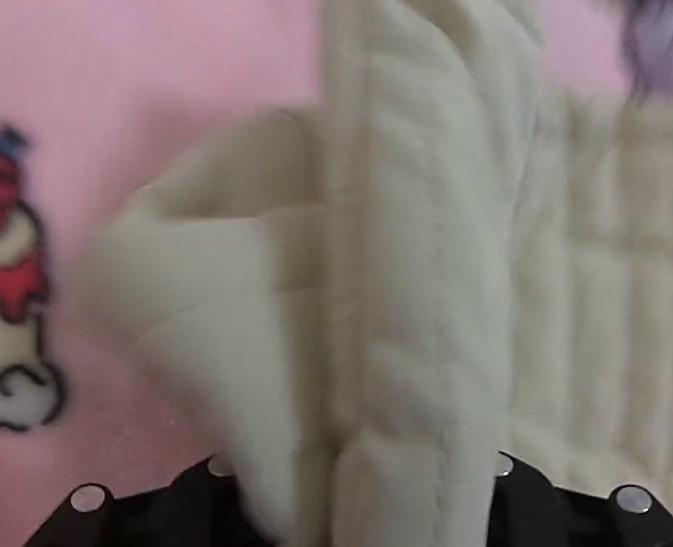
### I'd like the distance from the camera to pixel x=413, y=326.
About 2.8 inches.

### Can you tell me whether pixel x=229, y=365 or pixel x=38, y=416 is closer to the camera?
Pixel x=229, y=365.

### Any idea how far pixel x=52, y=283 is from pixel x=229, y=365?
About 3.9 inches.

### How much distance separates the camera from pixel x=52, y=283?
About 5.4 inches.

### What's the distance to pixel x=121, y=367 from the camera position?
About 5.6 inches.

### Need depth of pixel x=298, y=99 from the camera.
About 7.7 inches.

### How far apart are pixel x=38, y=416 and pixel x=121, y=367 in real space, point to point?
About 1.4 inches.

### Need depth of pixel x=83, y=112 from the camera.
About 5.9 inches.

